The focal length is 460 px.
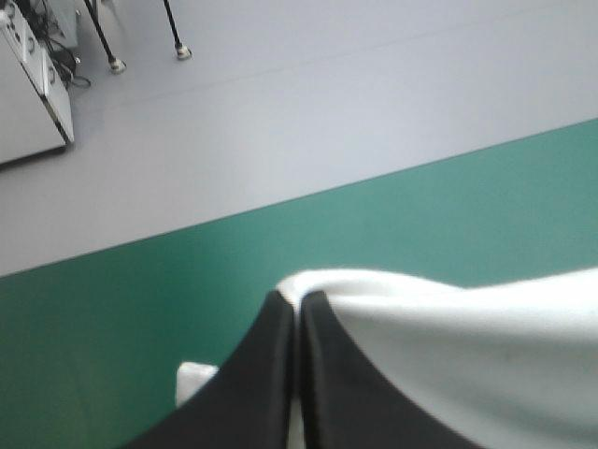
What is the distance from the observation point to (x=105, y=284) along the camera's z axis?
0.624 m

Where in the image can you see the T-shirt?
(448, 347)

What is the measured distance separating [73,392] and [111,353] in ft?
0.181

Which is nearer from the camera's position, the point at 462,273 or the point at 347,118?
the point at 462,273

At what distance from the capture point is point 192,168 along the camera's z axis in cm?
78.5

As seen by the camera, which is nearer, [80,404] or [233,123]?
[80,404]

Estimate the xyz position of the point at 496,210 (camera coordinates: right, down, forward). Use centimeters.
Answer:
(28.7, 1.2, 66.4)

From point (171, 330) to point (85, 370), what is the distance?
10.3 cm

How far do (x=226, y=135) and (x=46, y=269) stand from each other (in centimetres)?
36.2

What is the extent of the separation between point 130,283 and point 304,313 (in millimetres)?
573

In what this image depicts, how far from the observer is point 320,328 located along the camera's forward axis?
94 mm

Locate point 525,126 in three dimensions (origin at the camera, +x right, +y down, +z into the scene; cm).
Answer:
(39.4, -12.8, 79.8)

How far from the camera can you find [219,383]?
7.5 centimetres

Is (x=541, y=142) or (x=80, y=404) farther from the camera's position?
(x=541, y=142)

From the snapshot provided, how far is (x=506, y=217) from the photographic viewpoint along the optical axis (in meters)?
0.653

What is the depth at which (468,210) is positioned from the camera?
26.27 inches

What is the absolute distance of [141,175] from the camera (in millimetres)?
787

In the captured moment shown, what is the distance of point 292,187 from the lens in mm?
737
